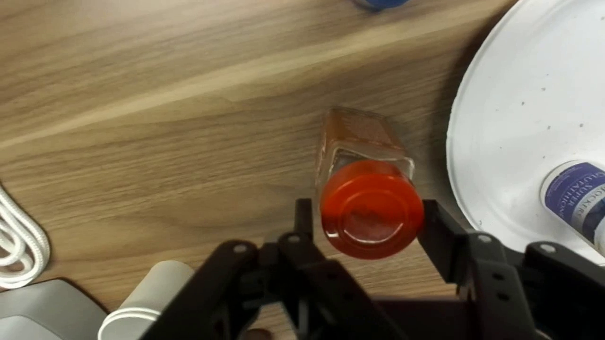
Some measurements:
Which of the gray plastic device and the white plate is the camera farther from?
the gray plastic device
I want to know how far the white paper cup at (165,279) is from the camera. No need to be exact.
11 inches
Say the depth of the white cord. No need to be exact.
11 inches
